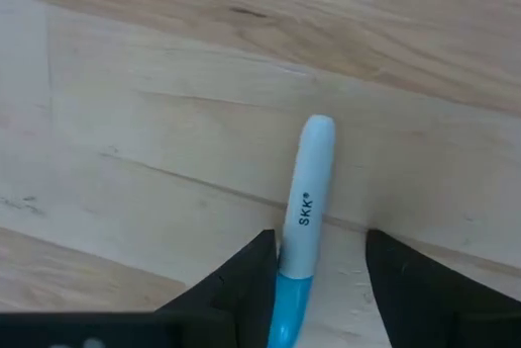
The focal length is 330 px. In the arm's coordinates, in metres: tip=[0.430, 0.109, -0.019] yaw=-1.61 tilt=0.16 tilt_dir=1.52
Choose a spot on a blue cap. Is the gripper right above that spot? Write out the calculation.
Blue cap: at (292, 293)
Going straight down, the gripper lands at: (322, 239)
Offset right in the image ~ -0.007 m
Offset up in the image ~ -0.007 m
Image right, in the arm's axes = (cos(yaw), sin(yaw)) = (cos(-1.61), sin(-1.61)) = (-0.039, -0.999)
Image up, in the arm's axes = (-sin(yaw), cos(yaw)) = (0.999, -0.039)
Move = offset right * image right + offset up * image up = -0.007 * (-0.039, -0.999) + (-0.007) * (0.999, -0.039) = (-0.007, 0.007) m
New position = tip + move = (0.430, 0.109) + (-0.007, 0.007) = (0.423, 0.116) m
Distance to move = sqrt((-0.007)**2 + 0.007**2) = 0.010 m
Lined up (within 0.02 m)? 0.010 < 0.02, so yes
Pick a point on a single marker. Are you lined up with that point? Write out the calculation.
Single marker: at (302, 206)
Going straight down, the gripper lands at: (322, 239)
Offset right in the image ~ -0.005 m
Offset up in the image ~ 0.019 m
Image right, in the arm's axes = (cos(yaw), sin(yaw)) = (cos(-1.61), sin(-1.61)) = (-0.039, -0.999)
Image up, in the arm's axes = (-sin(yaw), cos(yaw)) = (0.999, -0.039)
Move = offset right * image right + offset up * image up = -0.005 * (-0.039, -0.999) + 0.019 * (0.999, -0.039) = (0.019, 0.004) m
New position = tip + move = (0.430, 0.109) + (0.019, 0.004) = (0.449, 0.113) m
Distance to move = sqrt(0.019**2 + 0.004**2) = 0.019 m
Lined up (within 0.02 m)? 0.019 < 0.02, so yes
